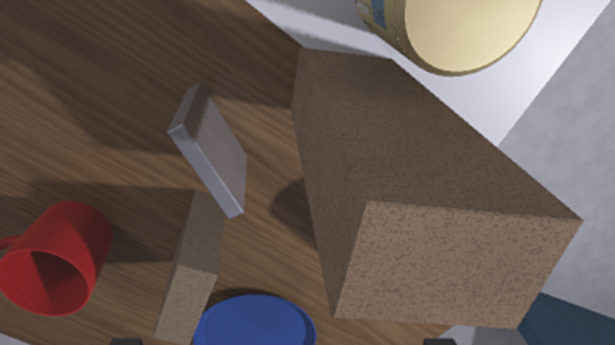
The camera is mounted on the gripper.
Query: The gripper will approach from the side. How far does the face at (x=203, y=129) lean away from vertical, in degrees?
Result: 0
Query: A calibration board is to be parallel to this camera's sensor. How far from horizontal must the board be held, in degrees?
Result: 28
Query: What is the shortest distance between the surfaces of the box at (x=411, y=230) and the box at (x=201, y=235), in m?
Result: 0.102
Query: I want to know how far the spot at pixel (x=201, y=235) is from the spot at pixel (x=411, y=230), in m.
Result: 0.220
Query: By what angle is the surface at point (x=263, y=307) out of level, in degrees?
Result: 0
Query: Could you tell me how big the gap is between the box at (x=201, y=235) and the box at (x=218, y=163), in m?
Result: 0.039
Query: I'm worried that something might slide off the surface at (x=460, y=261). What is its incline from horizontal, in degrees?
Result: 0
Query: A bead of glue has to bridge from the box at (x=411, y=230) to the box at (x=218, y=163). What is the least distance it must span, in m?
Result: 0.052
